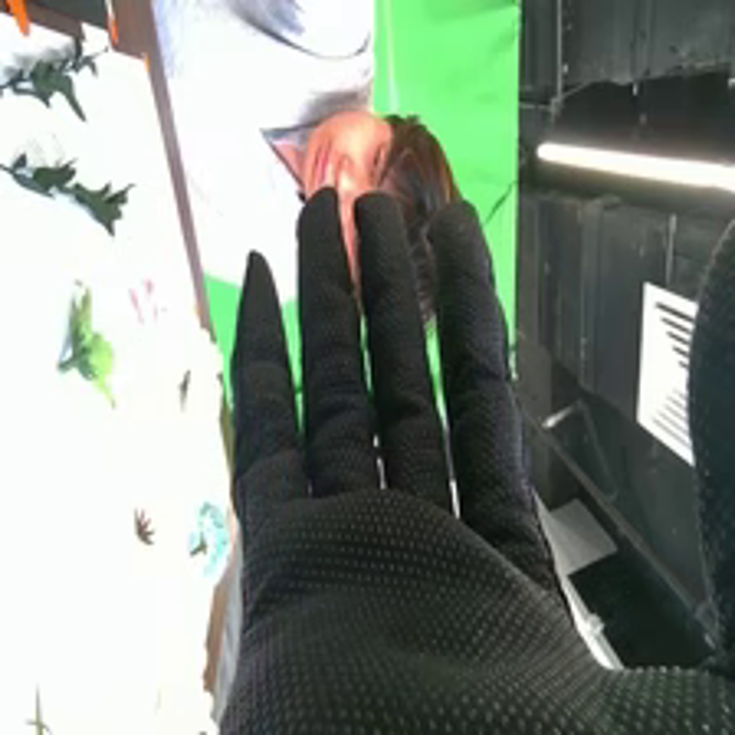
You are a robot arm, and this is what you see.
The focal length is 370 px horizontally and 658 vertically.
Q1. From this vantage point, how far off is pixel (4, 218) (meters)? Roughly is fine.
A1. ~0.18 m.

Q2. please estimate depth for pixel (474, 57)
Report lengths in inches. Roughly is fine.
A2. ~49 in.

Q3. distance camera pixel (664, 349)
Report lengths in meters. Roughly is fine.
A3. ~1.55 m.

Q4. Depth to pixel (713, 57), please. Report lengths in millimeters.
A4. ~1291 mm.

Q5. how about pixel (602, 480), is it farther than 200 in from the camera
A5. No.

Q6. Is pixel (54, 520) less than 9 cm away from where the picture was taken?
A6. No.

